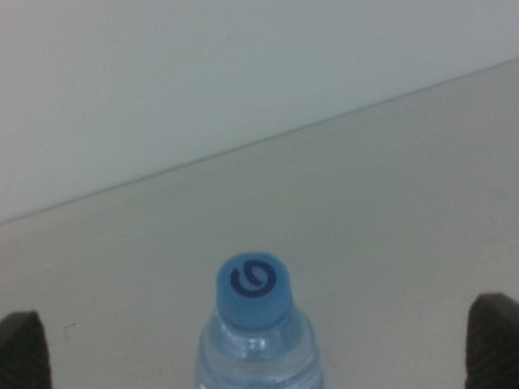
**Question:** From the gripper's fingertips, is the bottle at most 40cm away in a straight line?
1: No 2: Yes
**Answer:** 2

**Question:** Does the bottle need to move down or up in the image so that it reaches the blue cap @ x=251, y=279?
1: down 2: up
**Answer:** 2

